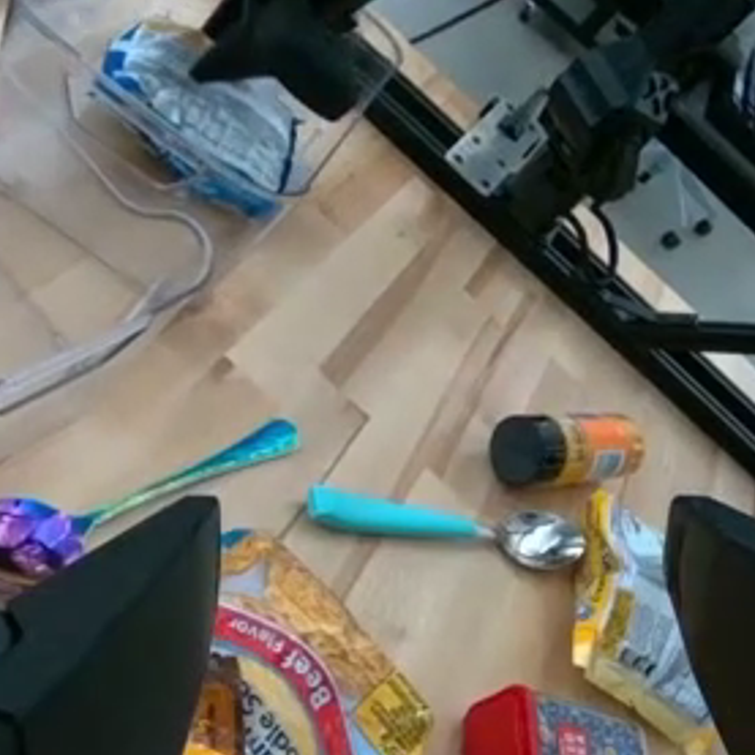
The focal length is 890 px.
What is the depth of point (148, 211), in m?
0.524
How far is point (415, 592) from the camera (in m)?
0.471
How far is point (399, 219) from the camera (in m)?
0.679
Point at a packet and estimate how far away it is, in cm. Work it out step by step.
Position in the image: (625, 650)
Endpoints: (592, 495), (650, 722)
Size in the image = sqrt((650 - 592)^2 + (722 - 495)^2) = 234 px
Physical size ≈ 13.6 cm
Depth = focal length * physical size / size in the image = 890 * 13.6 / 234 = 51.7 cm
